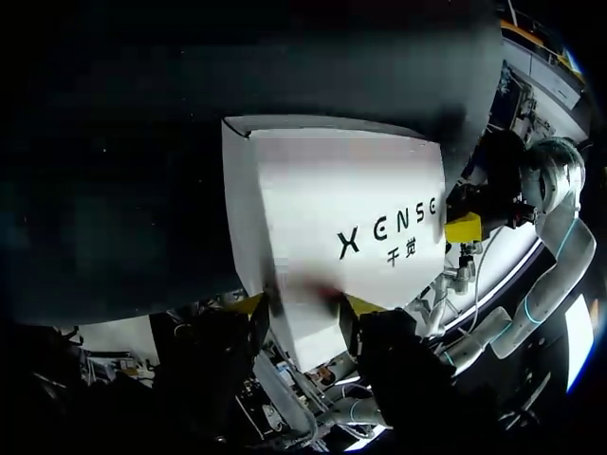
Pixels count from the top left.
- Work out how far the spot at pixel (x=313, y=354) is from the camera's viewpoint.
- 4.0 inches
- Camera-to-spot at pixel (x=247, y=109) range?
- 3.9 inches
- Which one's nearer, the spot at pixel (x=239, y=66) or the spot at pixel (x=374, y=118)?
- the spot at pixel (x=239, y=66)
- distance from camera to the spot at pixel (x=400, y=294)?
- 5.8 inches
- How much distance separates the camera from the spot at pixel (x=368, y=282)?
- 4.6 inches
- From where this photo was taken, how far away is the spot at pixel (x=376, y=263)?
- 4.6 inches
